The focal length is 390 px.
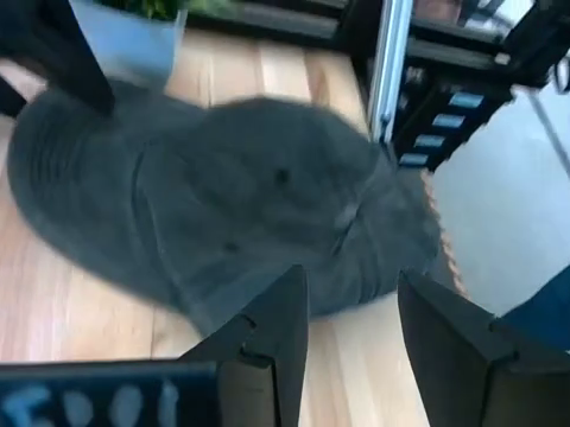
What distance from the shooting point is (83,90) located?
0.214 meters

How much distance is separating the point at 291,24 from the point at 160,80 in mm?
153

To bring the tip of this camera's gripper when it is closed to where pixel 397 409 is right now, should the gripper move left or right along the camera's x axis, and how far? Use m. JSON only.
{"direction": "right", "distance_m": 0.053}

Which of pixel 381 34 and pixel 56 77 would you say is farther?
pixel 381 34

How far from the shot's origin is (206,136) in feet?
0.843

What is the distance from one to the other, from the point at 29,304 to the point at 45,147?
9.0cm

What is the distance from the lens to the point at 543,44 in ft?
1.298

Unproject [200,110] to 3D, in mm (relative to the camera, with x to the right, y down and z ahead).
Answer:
(-58, -71, 275)

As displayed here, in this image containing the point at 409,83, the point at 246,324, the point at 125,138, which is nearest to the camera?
the point at 246,324

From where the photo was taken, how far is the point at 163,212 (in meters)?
0.236

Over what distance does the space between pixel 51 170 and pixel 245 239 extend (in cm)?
11.9

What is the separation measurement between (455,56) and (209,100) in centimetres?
28.1

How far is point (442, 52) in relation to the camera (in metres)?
0.416

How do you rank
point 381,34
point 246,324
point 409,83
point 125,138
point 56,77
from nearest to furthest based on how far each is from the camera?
point 246,324 < point 56,77 < point 125,138 < point 381,34 < point 409,83

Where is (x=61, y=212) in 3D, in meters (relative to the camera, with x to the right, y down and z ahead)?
(-0.129, 0.000, 0.236)

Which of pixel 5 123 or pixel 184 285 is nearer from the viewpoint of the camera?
pixel 184 285

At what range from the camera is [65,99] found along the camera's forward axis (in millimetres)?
247

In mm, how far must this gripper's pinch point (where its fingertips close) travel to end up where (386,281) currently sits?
131

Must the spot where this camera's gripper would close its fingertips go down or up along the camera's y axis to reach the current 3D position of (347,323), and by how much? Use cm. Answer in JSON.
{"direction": "down", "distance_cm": 5.7}

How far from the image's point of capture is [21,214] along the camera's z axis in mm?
248

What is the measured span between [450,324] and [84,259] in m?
0.224

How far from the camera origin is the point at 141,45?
0.268m

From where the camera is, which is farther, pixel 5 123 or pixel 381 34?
pixel 381 34

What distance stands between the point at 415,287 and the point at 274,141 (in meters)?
0.188

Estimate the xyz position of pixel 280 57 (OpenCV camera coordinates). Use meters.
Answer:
(-0.003, -0.151, 0.374)

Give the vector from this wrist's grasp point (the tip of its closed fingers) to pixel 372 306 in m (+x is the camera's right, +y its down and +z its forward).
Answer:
(0.043, 0.048, 0.169)

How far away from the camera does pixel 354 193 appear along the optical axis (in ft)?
0.816
